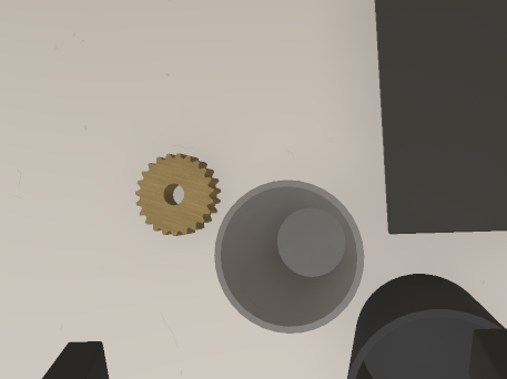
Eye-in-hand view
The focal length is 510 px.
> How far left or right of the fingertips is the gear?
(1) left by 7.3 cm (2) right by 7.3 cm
1
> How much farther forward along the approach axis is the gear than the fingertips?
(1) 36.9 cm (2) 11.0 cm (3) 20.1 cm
3
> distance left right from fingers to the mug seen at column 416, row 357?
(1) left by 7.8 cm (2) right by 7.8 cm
2
